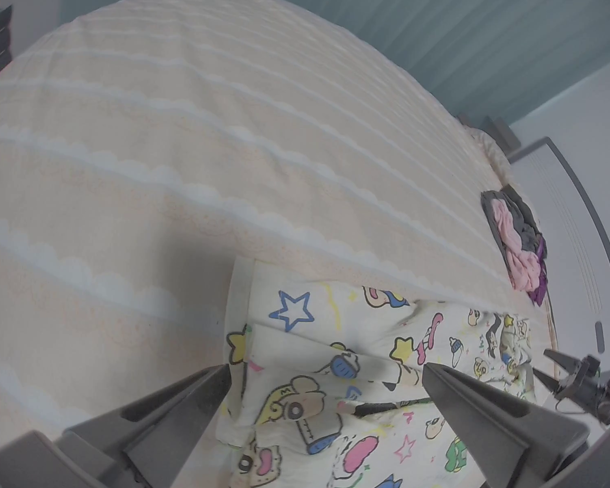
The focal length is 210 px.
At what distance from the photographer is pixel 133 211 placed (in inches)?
4.47

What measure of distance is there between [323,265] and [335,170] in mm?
109

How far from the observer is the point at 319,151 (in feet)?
0.699

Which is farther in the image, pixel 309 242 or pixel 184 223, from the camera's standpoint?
pixel 309 242

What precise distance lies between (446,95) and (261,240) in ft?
5.401

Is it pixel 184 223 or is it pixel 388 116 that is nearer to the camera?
pixel 184 223

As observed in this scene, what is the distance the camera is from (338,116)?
0.873 ft

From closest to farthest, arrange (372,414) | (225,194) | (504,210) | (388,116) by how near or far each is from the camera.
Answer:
(372,414)
(225,194)
(388,116)
(504,210)

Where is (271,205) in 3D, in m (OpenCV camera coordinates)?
(-0.026, -0.029, 0.160)

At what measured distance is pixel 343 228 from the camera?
0.602ft

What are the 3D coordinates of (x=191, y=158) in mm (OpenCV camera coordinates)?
(-86, -65, 146)

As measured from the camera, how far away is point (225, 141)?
16.6 cm

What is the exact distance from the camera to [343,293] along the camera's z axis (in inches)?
5.22

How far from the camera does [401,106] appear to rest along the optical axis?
1.467 feet

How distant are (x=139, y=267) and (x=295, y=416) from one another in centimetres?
11.4

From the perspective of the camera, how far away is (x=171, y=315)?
102mm

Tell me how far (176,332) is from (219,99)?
211mm

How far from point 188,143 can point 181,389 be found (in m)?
0.165

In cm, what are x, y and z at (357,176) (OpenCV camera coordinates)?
(5.7, -7.5, 22.5)

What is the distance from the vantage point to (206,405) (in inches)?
2.57

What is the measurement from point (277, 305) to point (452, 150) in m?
0.687

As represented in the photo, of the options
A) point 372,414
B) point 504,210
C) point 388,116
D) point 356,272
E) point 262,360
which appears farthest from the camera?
point 504,210

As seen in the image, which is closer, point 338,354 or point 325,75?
point 338,354
